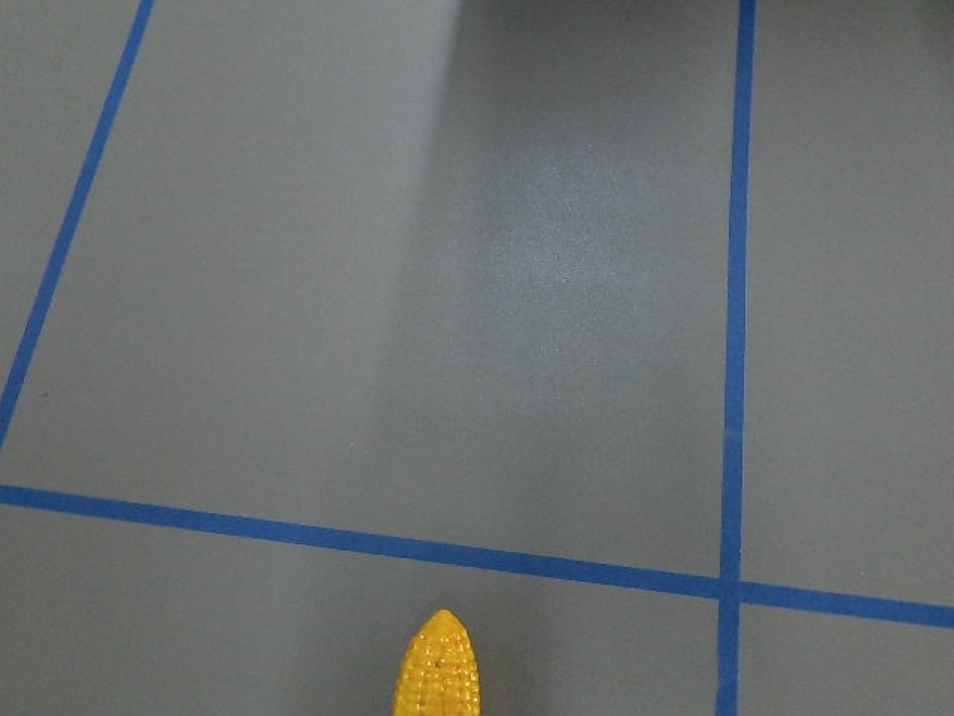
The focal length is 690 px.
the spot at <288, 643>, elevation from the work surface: 0 cm
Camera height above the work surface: 37 cm
